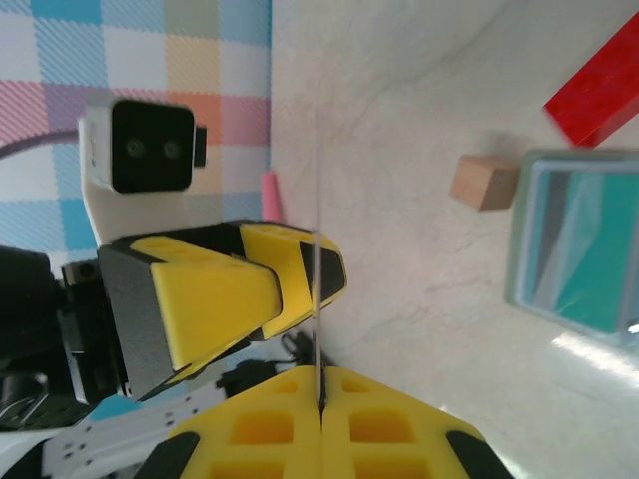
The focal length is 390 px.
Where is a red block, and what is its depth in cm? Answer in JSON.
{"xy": [600, 84], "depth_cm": 19.4}
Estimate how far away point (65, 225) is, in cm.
62.7
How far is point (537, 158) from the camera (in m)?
0.25
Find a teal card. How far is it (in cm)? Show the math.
Location: (589, 268)
Opposite edges: (572, 152), (572, 327)
Apparent span = 327 - 152 = 175 px
Physical span ≈ 10.2 cm
Distance = focal length × physical span / apparent span = 390 × 10.2 / 175 = 22.7 cm
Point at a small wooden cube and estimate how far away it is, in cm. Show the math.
Location: (483, 182)
Opposite edges: (455, 175), (515, 190)
Apparent span = √((515 - 455)² + (190 - 175)²) = 62 px
Physical span ≈ 4.0 cm
Distance = focal length × physical span / apparent span = 390 × 4.0 / 62 = 25.2 cm
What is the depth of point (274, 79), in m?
0.65
